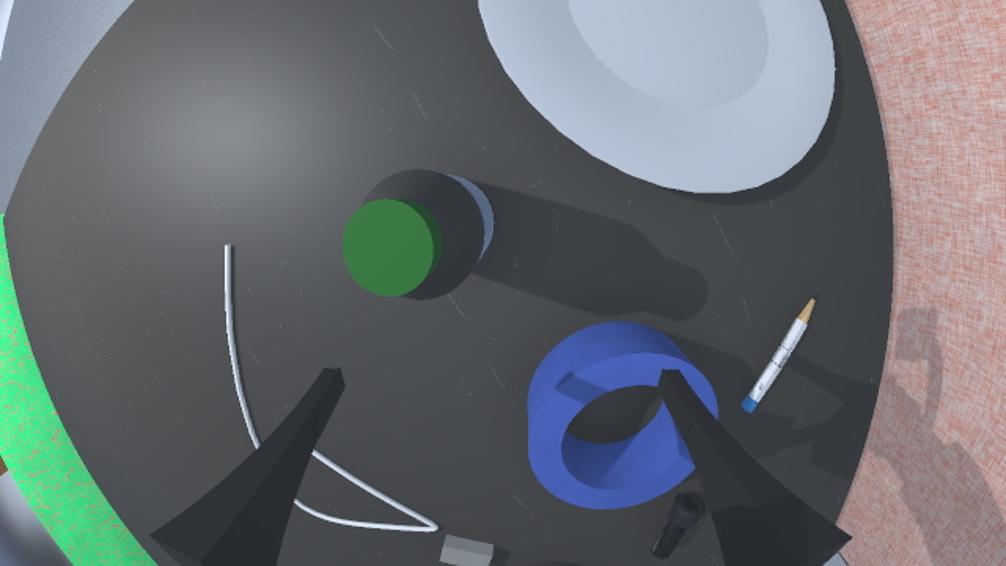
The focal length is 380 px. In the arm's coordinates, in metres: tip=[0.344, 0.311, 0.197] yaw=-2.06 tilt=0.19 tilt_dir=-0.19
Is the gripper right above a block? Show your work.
Block: at (466, 552)
Where the gripper would land: (511, 295)
Error right in the picture ≈ -0.035 m
Error up in the picture ≈ -0.228 m
Picture right, in the arm's axes = (cos(yaw), sin(yaw)) = (cos(-2.06), sin(-2.06)) = (-0.470, -0.883)
Picture up, in the arm's axes = (-sin(yaw), cos(yaw)) = (0.883, -0.470)
Move = error right × picture right + error up × picture up = -0.035 × (-0.470, -0.883) + (-0.228) × (0.883, -0.470) = (-0.185, 0.138) m
Target = tip + move = (0.344, 0.311) + (-0.185, 0.138) = (0.159, 0.449) m
Distance to move = √((-0.185)² + 0.138²) = 0.231 m
Lined up (within 0.02 m)? 0.231 ≥ 0.02, so no
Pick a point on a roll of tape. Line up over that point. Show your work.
Roll of tape: at (583, 379)
Where the gripper would land: (511, 295)
Error right in the picture ≈ 0.038 m
Error up in the picture ≈ -0.029 m
Picture right, in the arm's axes = (cos(yaw), sin(yaw)) = (cos(-2.06), sin(-2.06)) = (-0.470, -0.883)
Picture up, in the arm's axes = (-sin(yaw), cos(yaw)) = (0.883, -0.470)
Move = error right × picture right + error up × picture up = 0.038 × (-0.470, -0.883) + (-0.029) × (0.883, -0.470) = (-0.043, -0.020) m
Target = tip + move = (0.344, 0.311) + (-0.043, -0.020) = (0.301, 0.291) m
Distance to move = √((-0.043)² + (-0.020)²) = 0.047 m
Lined up already (within 0.02 m)? 0.047 ≥ 0.02, so no
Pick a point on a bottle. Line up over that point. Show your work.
Bottle: at (412, 238)
Where the gripper would land: (511, 295)
Error right in the picture ≈ -0.026 m
Error up in the picture ≈ 0.047 m
Picture right, in the arm's axes = (cos(yaw), sin(yaw)) = (cos(-2.06), sin(-2.06)) = (-0.470, -0.883)
Picture up, in the arm's axes = (-sin(yaw), cos(yaw)) = (0.883, -0.470)
Move = error right × picture right + error up × picture up = -0.026 × (-0.470, -0.883) + 0.047 × (0.883, -0.470) = (0.054, 0.001) m
Target = tip + move = (0.344, 0.311) + (0.054, 0.001) = (0.398, 0.312) m
Distance to move = √(0.054² + 0.001²) = 0.054 m
Lined up already (within 0.02 m)? 0.054 ≥ 0.02, so no
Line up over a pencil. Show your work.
Pencil: at (778, 359)
Where the gripper would land: (511, 295)
Error right in the picture ≈ 0.193 m
Error up in the picture ≈ -0.042 m
Picture right, in the arm's axes = (cos(yaw), sin(yaw)) = (cos(-2.06), sin(-2.06)) = (-0.470, -0.883)
Picture up, in the arm's axes = (-sin(yaw), cos(yaw)) = (0.883, -0.470)
Move = error right × picture right + error up × picture up = 0.193 × (-0.470, -0.883) + (-0.042) × (0.883, -0.470) = (-0.128, -0.151) m
Target = tip + move = (0.344, 0.311) + (-0.128, -0.151) = (0.216, 0.160) m
Distance to move = √((-0.128)² + (-0.151)²) = 0.198 m
Lined up already (within 0.02 m)? 0.198 ≥ 0.02, so no
